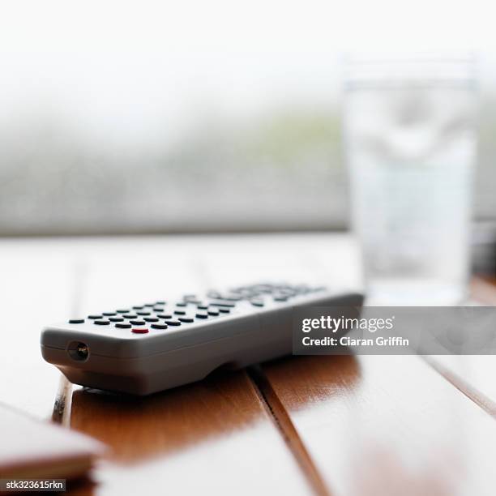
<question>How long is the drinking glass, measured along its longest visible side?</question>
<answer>That's around 13.7 cm.</answer>
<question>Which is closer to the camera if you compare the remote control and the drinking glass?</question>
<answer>Going with the remote control.</answer>
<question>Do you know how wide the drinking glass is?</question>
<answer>Looks like 6.8 cm.</answer>
